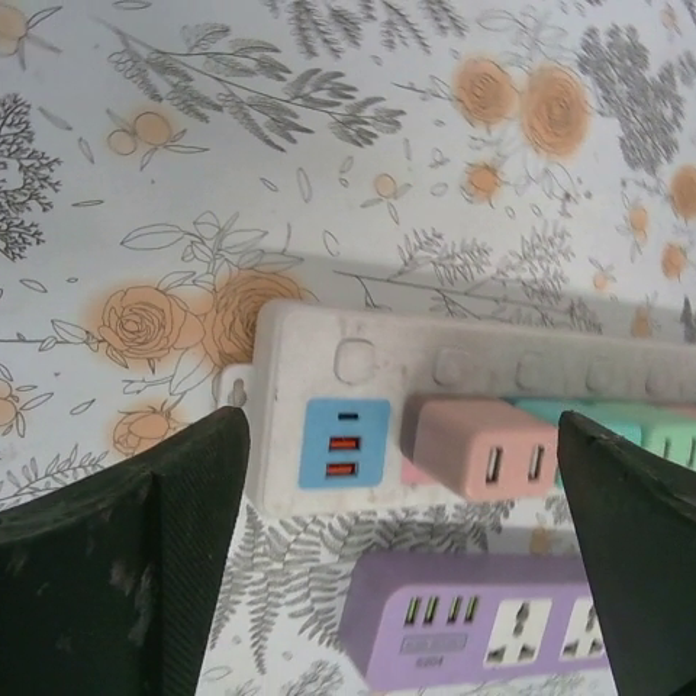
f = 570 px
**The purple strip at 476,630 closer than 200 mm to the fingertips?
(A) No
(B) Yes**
B

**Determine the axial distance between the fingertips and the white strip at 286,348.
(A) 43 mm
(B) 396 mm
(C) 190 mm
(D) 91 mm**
A

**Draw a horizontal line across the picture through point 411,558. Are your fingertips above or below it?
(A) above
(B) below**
A

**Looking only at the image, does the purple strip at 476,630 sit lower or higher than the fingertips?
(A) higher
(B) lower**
B

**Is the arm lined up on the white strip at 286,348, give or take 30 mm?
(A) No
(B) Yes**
A

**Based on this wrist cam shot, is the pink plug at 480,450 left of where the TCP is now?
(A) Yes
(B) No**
B

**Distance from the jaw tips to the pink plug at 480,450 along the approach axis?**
12 mm.

